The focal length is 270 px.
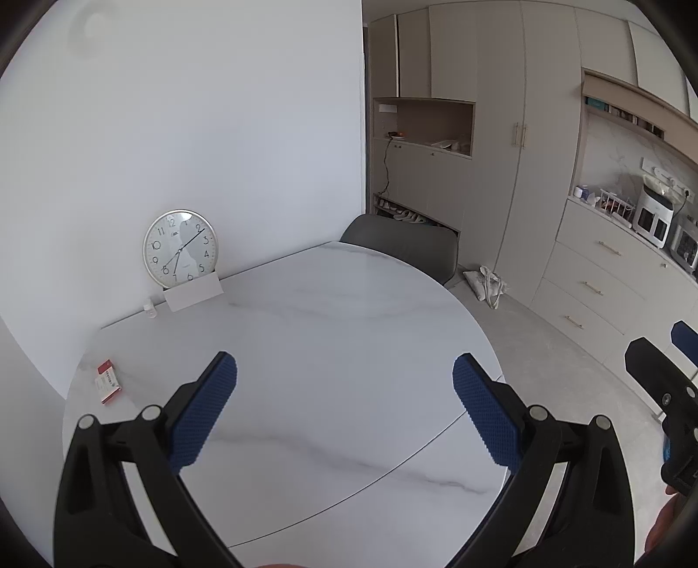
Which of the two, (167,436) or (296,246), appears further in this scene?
(296,246)

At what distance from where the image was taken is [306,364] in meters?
0.60

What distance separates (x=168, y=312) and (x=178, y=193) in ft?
1.25

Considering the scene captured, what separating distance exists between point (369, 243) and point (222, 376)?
0.99m

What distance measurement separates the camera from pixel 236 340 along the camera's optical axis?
0.66 meters

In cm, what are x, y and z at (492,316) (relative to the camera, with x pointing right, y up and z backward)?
(107.9, -23.2, -173.5)

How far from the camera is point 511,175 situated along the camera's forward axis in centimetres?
148.1

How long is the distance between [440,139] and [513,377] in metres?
2.03

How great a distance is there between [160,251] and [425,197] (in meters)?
2.16

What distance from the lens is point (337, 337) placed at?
0.67 meters

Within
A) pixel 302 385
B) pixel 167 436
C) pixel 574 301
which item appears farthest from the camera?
pixel 574 301

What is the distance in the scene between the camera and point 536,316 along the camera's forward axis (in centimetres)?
168.3

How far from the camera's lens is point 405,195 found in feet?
8.15

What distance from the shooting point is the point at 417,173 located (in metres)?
2.24

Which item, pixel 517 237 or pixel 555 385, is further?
pixel 517 237

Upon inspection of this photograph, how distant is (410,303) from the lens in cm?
76.2

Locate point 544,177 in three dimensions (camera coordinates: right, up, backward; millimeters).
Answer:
(1292, 687, -1271)

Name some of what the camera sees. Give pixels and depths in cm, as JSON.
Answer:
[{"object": "grey chair", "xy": [402, 245], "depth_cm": 99.9}, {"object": "cabinets", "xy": [493, 153], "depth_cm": 152.8}, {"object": "white card", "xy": [193, 296], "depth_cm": 76.7}, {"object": "round white marble table", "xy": [332, 332], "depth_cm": 68.3}, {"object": "cloth bag", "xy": [487, 284], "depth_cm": 188.8}, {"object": "round clock", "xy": [180, 249], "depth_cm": 72.8}]
